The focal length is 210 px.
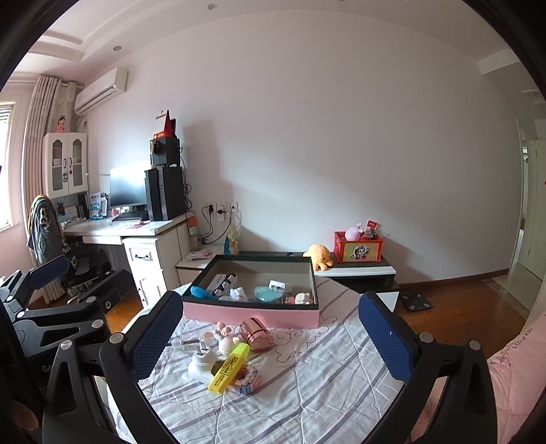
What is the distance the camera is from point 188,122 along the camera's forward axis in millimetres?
1443

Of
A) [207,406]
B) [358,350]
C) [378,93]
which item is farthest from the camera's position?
[378,93]

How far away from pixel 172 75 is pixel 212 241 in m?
1.562

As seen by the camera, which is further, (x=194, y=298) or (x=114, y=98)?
(x=114, y=98)

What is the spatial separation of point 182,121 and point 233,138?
1.631 feet

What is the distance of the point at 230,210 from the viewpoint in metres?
1.590

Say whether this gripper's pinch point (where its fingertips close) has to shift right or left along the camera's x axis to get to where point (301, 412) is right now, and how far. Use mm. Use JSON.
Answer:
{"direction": "right", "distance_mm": 43}

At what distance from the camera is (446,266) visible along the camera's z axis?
1.490 meters

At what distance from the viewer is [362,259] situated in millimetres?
1359

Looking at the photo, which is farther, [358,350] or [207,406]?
[358,350]

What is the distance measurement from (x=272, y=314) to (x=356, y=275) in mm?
999

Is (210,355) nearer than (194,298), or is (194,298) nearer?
(210,355)

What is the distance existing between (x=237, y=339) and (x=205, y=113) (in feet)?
5.355

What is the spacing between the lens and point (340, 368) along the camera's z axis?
27.3 cm

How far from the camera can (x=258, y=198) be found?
5.063 ft

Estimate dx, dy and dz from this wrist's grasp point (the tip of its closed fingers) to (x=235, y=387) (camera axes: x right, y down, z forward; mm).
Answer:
(-48, 177, 105)

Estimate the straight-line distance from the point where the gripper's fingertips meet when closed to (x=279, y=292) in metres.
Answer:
0.333

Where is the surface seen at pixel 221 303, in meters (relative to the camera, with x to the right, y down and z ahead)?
(-0.092, 0.136, 0.390)

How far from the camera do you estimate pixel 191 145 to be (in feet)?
4.885

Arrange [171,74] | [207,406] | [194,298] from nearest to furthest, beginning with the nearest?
[207,406]
[194,298]
[171,74]

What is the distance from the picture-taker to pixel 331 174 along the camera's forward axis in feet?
4.726

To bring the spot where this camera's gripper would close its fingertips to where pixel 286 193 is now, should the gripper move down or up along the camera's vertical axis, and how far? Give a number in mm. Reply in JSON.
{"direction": "up", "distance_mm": 334}

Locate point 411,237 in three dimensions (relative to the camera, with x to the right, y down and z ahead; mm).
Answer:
(1200, 29, 1476)

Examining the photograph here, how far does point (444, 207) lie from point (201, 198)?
2.096m

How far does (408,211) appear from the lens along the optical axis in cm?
142.9

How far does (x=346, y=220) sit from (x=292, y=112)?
2.963 feet

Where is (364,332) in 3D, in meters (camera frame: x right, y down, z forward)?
(0.184, 0.189, 0.344)
